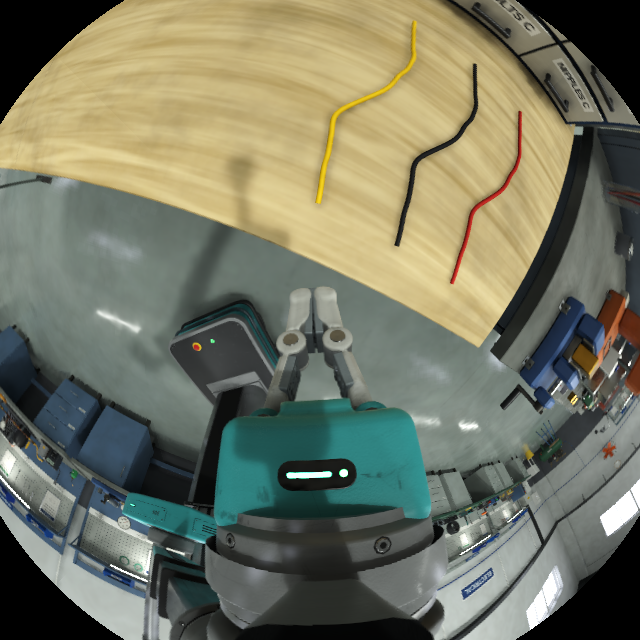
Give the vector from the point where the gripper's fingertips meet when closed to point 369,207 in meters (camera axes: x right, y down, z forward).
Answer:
(0.056, -0.116, 0.098)

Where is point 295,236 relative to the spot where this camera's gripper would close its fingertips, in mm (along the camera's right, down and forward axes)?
(-23, -84, 109)

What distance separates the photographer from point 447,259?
0.252 m

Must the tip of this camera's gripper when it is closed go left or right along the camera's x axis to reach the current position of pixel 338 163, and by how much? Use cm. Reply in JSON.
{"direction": "right", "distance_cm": 2.2}

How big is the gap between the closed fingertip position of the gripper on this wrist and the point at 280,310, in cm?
110.8

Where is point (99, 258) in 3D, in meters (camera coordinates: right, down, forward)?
(-1.412, -0.394, 0.915)

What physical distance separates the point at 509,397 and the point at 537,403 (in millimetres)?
84

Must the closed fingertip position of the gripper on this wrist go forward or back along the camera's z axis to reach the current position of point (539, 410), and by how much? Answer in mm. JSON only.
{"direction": "forward", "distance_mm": 210}

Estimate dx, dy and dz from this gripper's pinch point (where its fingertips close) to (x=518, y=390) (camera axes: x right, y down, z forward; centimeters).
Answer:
(50.4, 18.3, 27.4)

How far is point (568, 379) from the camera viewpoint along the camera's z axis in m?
0.258

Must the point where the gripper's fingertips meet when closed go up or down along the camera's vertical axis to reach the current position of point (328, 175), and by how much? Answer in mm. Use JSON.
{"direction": "up", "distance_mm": 143}

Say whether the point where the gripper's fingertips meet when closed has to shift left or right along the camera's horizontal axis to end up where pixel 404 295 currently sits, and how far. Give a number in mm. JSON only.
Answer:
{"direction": "right", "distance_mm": 111}

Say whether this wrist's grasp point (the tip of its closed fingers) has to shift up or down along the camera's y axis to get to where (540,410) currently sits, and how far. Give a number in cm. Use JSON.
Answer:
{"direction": "down", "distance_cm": 22.5}

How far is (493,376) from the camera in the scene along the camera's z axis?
1.705 metres

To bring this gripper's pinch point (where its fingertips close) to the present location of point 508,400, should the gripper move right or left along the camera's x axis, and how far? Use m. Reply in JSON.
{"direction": "right", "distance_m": 0.486}

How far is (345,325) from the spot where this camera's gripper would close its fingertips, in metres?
1.174

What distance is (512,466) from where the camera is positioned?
11.875ft

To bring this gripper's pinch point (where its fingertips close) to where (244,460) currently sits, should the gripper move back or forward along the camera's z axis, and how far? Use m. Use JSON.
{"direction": "back", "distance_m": 0.072}
